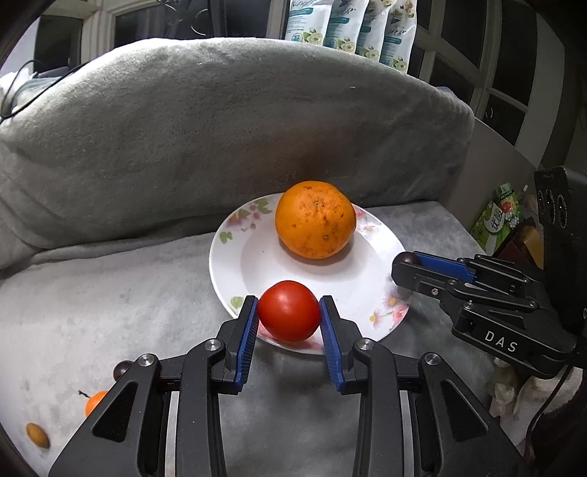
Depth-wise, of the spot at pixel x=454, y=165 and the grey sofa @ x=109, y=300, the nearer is the grey sofa @ x=109, y=300.
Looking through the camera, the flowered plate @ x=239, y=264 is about 18.7 centimetres away.
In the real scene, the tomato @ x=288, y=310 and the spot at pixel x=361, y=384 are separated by 5.1 centimetres, point to point.
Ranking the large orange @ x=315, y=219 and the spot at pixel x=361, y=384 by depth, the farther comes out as the large orange @ x=315, y=219.
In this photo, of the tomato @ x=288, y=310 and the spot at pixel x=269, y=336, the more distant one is the spot at pixel x=269, y=336.
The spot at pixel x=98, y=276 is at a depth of 17.1 centimetres.
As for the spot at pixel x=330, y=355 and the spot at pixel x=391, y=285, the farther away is the spot at pixel x=391, y=285.
